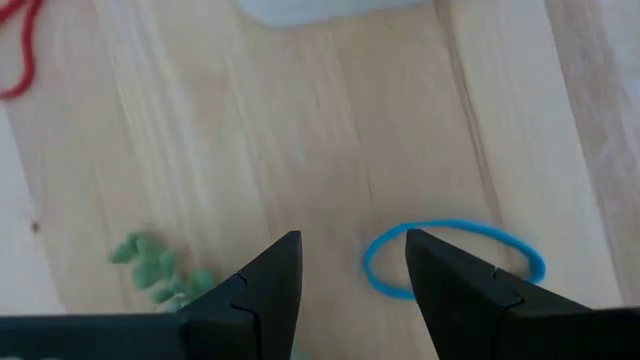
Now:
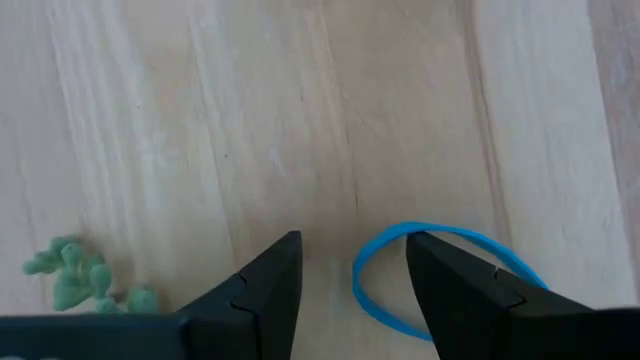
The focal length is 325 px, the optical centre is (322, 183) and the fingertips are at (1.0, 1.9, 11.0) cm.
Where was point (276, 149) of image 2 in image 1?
[300, 150]
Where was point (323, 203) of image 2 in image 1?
[342, 191]
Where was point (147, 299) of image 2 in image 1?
[205, 277]
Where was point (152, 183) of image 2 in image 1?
[201, 182]
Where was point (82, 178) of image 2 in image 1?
[145, 182]
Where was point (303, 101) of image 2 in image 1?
[319, 108]
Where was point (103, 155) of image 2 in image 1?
[160, 162]
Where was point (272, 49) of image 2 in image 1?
[291, 68]
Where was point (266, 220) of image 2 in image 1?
[296, 206]
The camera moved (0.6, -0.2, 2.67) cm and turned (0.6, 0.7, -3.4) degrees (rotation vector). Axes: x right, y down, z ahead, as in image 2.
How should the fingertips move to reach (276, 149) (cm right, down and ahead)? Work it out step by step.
Same point in image 1: (300, 150)
Lens distortion: small
With the camera's turn undone = (300, 150) rotated by (-0.6, -0.7, 3.4) degrees = (298, 152)
Shift in x = 298 - 276 = 22 px
Pixels from centre = 298 - 322 = -24 px
Depth = (focal length * move right - pixels from centre * move ahead) / shift = (325 * 0.6 - (-24) * 2.67) / 22 = (195 - (-64.08)) / 22 = 259.08 / 22 = 11.8 cm
Right of the camera = (x - centre x) * depth / focal length = (276 - 322) * 11.8 / 325 = -1.7 cm
Down from the camera = (y - centre y) * depth / focal length = (149 - 183) * 11.8 / 325 = -1.2 cm
Offset = (right, down, depth) - fingertips = (-1.7, -1.2, 11.8) - (1.0, 1.9, 11.0) = (-2.7, -3.1, 0.8) cm
Between the fingers? no
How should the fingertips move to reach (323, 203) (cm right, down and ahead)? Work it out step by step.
Same point in image 1: (342, 191)
Lens distortion: small
With the camera's turn undone = (342, 191) rotated by (-0.6, -0.7, 3.4) degrees = (337, 195)
Shift in x = 337 - 323 = 14 px
Pixels from centre = 337 - 322 = 15 px
Depth = (focal length * move right - pixels from centre * move ahead) / shift = (325 * 0.6 - 15 * 2.67) / 14 = (195 - 40.05) / 14 = 154.95 / 14 = 11.1 cm
Right of the camera = (x - centre x) * depth / focal length = (323 - 322) * 11.1 / 325 = 0.0 cm
Down from the camera = (y - centre y) * depth / focal length = (203 - 183) * 11.1 / 325 = 0.7 cm
Offset = (right, down, depth) - fingertips = (0.0, 0.7, 11.1) - (1.0, 1.9, 11.0) = (-1.0, -1.2, 0.1) cm
Between the fingers? maybe
